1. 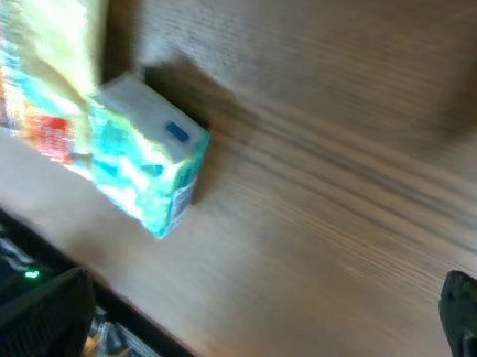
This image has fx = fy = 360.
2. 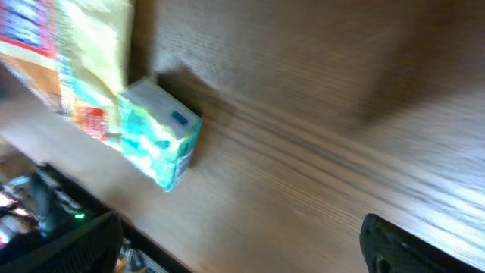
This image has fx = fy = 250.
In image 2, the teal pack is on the left.
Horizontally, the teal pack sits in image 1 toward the left.
